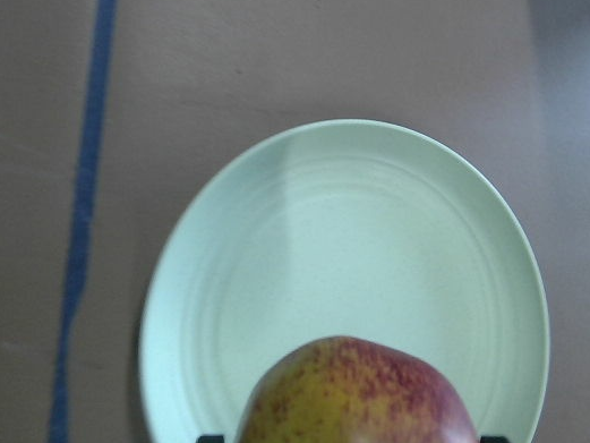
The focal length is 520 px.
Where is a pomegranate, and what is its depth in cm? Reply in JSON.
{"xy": [353, 394], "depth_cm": 14.2}
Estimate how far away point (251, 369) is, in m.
0.27
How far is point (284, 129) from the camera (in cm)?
31.0
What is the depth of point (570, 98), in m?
0.39
